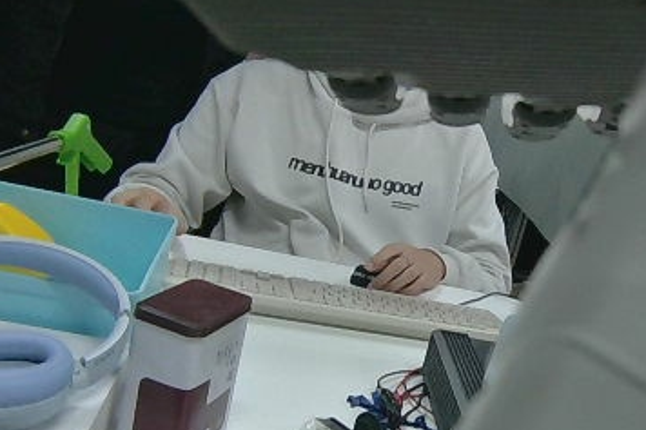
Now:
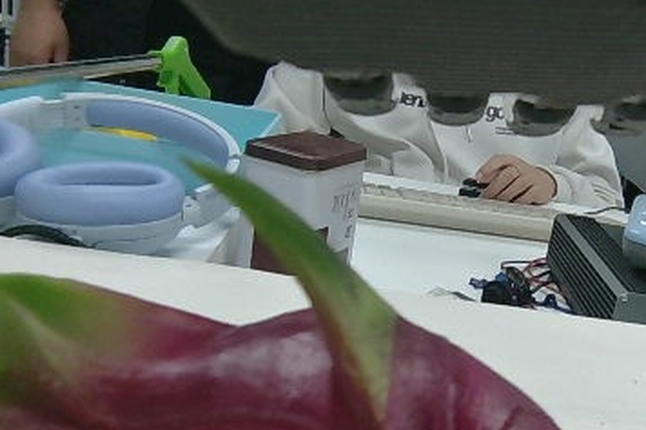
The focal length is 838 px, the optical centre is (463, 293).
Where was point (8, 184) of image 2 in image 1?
out of view
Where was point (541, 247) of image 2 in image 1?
[420, 351]
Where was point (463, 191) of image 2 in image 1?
[354, 278]
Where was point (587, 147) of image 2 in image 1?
[478, 225]
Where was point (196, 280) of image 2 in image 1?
out of view
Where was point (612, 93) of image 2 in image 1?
on the gripper
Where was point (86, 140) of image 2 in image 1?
out of view
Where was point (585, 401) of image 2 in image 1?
out of view
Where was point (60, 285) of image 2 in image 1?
out of view
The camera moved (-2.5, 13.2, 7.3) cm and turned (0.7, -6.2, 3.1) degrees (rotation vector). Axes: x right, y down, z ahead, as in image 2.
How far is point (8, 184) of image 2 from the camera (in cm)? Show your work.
Match in image 1: out of view, so can't triangulate
Depth ≈ 50.2 cm
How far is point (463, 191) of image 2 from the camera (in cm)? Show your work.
Match in image 1: (354, 278)
Lens distortion: small
Without the rotation = (354, 278) rotated by (-0.7, 6.2, -3.1) degrees = (445, 292)
Parallax in y = 292 - 191 = 101 px
Pixels from centre = 292 - 293 = -1 px
Depth = (focal length * move down - pixels from centre * move ahead) / parallax = (838 * 13.2 - (-1) * 7.3) / 101 = (11061.6 - (-7.3)) / 101 = 11068.9 / 101 = 109.6 cm
